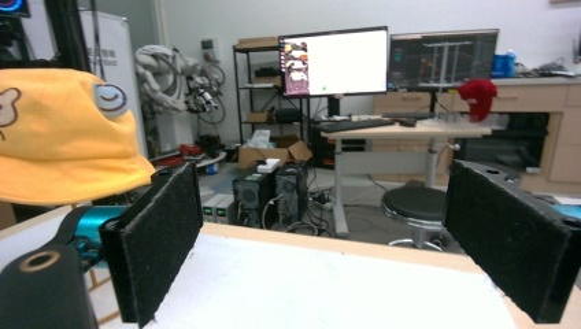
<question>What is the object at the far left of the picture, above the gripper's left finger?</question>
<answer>It is a yellow and orange hat with cartoon designs on it.</answer>
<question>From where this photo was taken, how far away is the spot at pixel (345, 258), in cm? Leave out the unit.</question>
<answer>44</answer>
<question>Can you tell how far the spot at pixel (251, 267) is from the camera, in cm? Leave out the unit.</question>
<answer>43</answer>
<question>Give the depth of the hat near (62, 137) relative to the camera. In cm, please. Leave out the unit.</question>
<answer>28</answer>
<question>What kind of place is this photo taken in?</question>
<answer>A lab or workshop room</answer>
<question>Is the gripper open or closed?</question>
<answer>Wide open</answer>
